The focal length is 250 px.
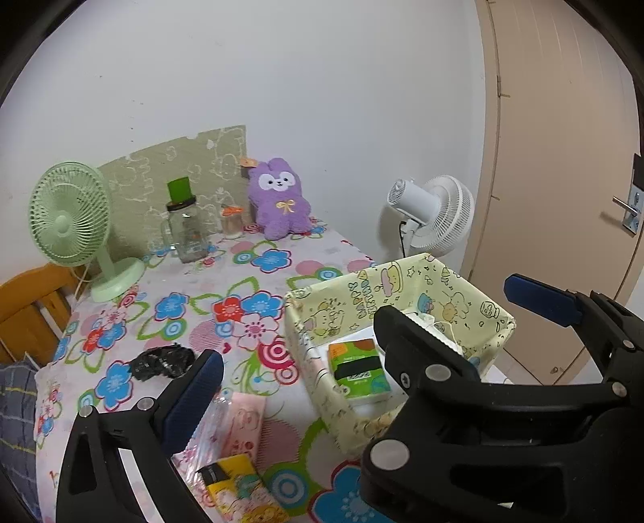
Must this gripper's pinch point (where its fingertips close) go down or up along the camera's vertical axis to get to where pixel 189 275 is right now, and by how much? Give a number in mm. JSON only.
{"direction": "up", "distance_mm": 46}

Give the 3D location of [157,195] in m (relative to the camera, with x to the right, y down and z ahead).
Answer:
(-0.431, -0.221, 0.508)

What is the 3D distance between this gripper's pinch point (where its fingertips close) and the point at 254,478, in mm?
137

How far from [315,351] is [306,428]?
0.103 m

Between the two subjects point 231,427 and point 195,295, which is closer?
point 231,427

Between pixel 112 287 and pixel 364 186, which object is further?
pixel 364 186

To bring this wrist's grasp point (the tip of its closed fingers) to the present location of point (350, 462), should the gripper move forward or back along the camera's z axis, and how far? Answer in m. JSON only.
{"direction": "forward", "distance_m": 0.057}

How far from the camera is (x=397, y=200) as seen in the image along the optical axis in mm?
690

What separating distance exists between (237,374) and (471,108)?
128.6 centimetres

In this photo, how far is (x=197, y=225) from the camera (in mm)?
478

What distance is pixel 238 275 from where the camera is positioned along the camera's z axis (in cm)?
45.3

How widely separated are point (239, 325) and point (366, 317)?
0.182 metres

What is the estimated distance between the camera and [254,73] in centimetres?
45.0

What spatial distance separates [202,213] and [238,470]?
0.616 metres

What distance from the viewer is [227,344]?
315mm

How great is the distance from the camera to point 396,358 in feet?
0.256

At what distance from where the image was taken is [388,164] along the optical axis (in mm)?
774

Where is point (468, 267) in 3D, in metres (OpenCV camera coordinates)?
(0.794, -0.074, 1.206)

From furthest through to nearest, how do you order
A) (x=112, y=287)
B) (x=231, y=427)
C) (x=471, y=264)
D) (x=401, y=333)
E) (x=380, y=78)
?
(x=471, y=264), (x=380, y=78), (x=112, y=287), (x=231, y=427), (x=401, y=333)

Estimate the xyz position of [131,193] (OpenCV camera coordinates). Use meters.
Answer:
(-0.499, -0.227, 0.464)

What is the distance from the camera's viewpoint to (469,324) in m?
0.248

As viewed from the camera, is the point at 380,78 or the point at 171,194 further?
the point at 380,78

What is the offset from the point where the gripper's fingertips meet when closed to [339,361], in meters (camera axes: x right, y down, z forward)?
(0.015, 0.049, 0.120)

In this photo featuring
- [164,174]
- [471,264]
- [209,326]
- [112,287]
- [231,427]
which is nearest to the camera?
[231,427]

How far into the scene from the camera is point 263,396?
0.826ft

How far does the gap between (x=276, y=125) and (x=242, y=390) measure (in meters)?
0.624

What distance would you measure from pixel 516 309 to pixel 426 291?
3.579ft
